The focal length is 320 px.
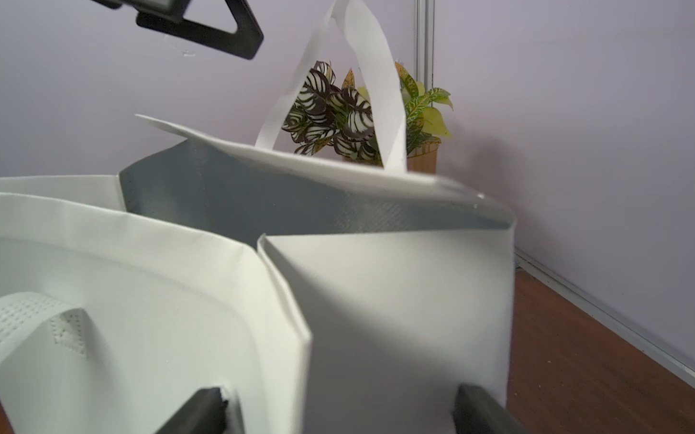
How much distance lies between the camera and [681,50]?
0.319 m

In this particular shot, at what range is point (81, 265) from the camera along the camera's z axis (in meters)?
0.113

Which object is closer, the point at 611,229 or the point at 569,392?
the point at 569,392

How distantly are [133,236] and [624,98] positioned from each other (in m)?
0.472

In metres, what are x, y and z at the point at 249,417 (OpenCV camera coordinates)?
(-0.026, 0.050, 0.083)

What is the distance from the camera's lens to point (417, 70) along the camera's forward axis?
2.227 feet

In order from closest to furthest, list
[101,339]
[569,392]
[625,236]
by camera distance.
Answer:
[101,339]
[569,392]
[625,236]

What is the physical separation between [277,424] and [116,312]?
85 mm

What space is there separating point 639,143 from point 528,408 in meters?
0.283

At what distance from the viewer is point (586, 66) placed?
402mm

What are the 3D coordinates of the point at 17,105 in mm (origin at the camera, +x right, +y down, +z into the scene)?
(-539, -169, 488)

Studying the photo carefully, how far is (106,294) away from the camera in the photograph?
114mm

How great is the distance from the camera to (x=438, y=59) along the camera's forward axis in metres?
0.649

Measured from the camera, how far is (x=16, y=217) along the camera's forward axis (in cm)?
11.3

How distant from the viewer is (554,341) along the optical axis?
39.2 cm

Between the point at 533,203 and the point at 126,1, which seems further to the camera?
the point at 533,203

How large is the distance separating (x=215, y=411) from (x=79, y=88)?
64.9 centimetres

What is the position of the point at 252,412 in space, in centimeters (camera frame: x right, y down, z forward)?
(-2.5, 4.8, 8.2)

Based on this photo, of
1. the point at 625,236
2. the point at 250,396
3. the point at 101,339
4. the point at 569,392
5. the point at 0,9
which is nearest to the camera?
the point at 250,396

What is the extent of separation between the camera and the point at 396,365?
0.279 ft

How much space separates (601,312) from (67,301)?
1.786 feet

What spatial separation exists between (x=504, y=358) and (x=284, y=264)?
6.9 cm

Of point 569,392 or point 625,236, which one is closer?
point 569,392
